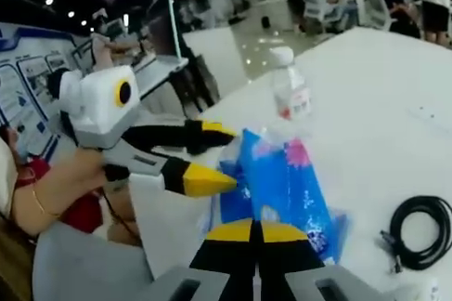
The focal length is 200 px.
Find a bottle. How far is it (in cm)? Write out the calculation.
Location: (291, 92)
Edge pixels: (274, 94), (308, 87)
Size in the image = sqrt((308 - 274)^2 + (94 - 87)^2) = 35 px
True size: about 5.4 cm
Depth = focal length * true size / size in the image = 200 * 5.4 / 35 = 30.9 cm
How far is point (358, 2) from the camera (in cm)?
235.0
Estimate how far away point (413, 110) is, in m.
0.326
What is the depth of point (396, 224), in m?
0.188
